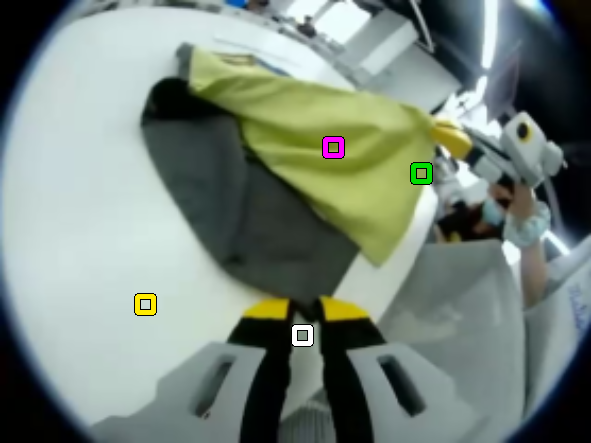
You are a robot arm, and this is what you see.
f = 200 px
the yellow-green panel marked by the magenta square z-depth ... 16.4 cm.
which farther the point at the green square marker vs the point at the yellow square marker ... The point at the green square marker.
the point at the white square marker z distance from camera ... 11.3 cm.
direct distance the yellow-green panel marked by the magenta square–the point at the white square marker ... 15.0 cm.
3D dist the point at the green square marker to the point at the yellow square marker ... 24.6 cm.
